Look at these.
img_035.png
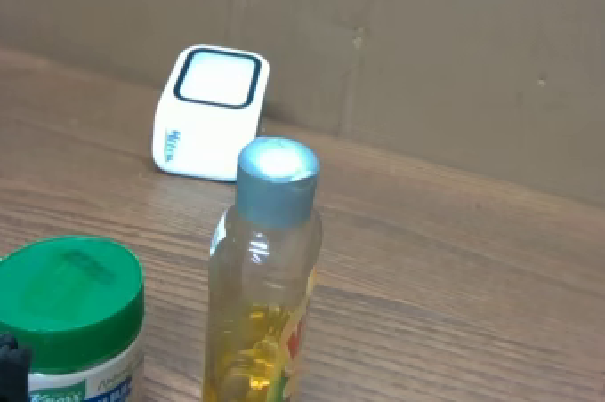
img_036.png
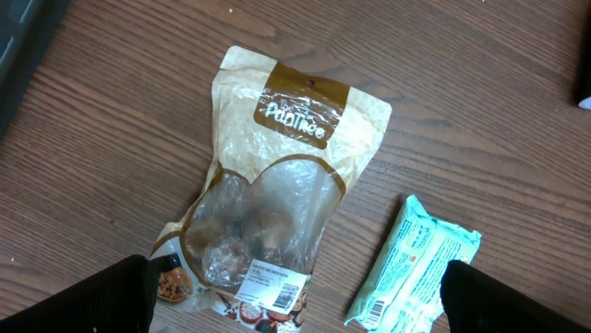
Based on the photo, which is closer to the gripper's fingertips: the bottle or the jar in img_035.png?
The bottle.
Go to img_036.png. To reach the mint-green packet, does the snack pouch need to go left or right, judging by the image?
Right.
